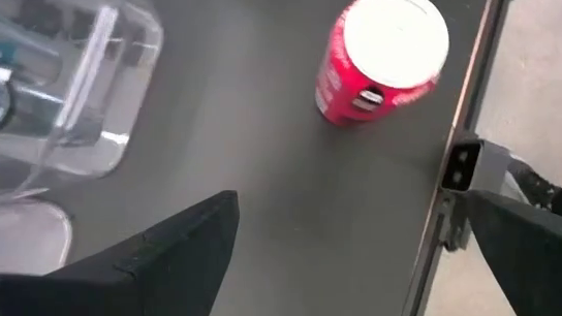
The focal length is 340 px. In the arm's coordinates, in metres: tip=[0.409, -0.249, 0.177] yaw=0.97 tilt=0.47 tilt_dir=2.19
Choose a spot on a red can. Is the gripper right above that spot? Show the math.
Red can: pixel (386, 51)
Spot straight below the gripper: (298, 190)
Error right in the picture ~ 0.031 m
Error up in the picture ~ 0.073 m
Picture right, in the arm's axes = (cos(yaw), sin(yaw)) = (cos(0.97), sin(0.97)) = (0.565, 0.825)
Picture up, in the arm's axes = (-sin(yaw), cos(yaw)) = (-0.825, 0.565)
Move = error right * picture right + error up * picture up = 0.031 * (0.565, 0.825) + 0.073 * (-0.825, 0.565) = (-0.043, 0.067) m
Target = tip + move = (0.409, -0.249) + (-0.043, 0.067) = (0.366, -0.182) m
Distance to move = sqrt((-0.043)**2 + 0.067**2) = 0.080 m
Lined up (within 0.02 m)? 0.080 >= 0.02, so no
